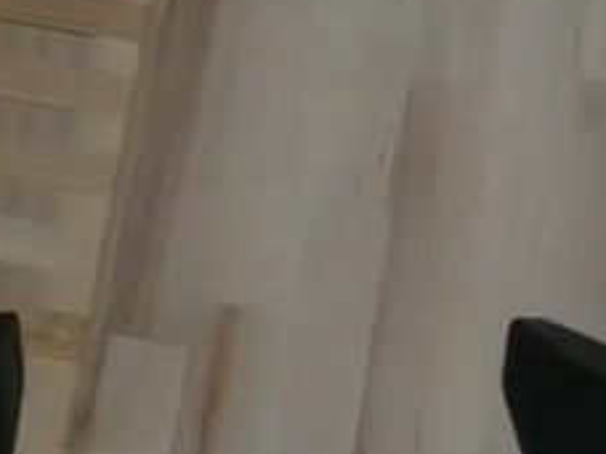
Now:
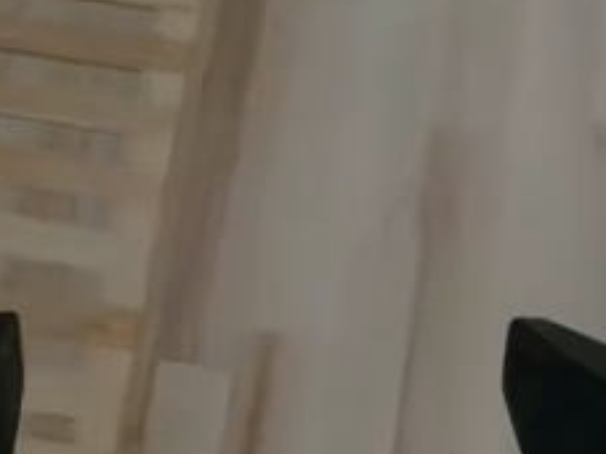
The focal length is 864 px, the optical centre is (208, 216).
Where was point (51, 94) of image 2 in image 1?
out of view
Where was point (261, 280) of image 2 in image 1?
[223, 247]
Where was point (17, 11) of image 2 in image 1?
out of view
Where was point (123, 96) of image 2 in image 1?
[71, 66]
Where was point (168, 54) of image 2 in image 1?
[123, 16]
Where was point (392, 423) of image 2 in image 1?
[357, 401]
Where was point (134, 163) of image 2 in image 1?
[83, 145]
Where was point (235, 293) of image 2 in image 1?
[194, 261]
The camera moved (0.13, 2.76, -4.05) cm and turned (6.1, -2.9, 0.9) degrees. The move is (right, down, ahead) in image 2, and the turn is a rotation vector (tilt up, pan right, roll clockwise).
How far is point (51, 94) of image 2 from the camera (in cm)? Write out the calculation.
In image 1: out of view, so can't triangulate
Depth ≈ 33.4 cm
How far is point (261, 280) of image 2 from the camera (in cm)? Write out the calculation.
In image 1: (223, 247)
Lens distortion: small
Without the rotation = (223, 247) rotated by (-6.1, 2.9, -0.9) degrees = (268, 339)
Parallax in y = 339 - 280 = 59 px
Pixels from centre = 339 - 216 = 123 px
Depth = (focal length * move down - pixels from centre * move ahead) / parallax = (864 * 2.76 - 123 * (-4.05)) / 59 = (2384.64 - (-498.15)) / 59 = 2882.79 / 59 = 48.9 cm
